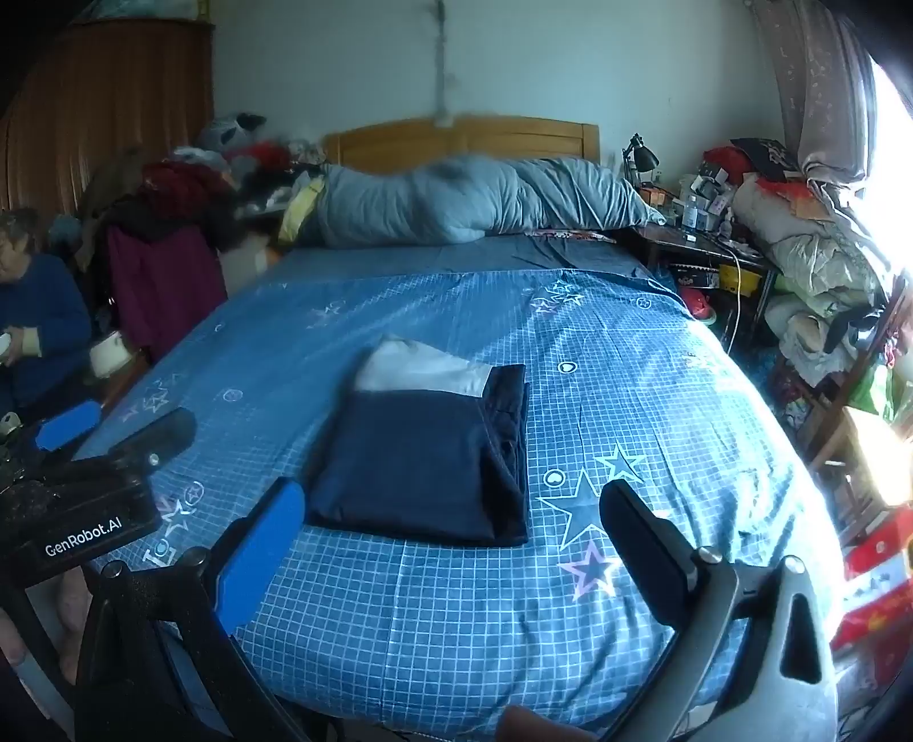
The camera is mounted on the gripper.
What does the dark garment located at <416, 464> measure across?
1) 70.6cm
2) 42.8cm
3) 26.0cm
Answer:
3
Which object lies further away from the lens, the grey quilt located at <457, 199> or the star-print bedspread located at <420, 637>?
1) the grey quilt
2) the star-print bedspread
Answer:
1
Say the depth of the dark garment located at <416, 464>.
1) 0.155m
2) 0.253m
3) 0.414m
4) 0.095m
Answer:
3
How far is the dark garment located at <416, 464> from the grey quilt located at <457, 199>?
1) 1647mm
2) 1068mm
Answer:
2
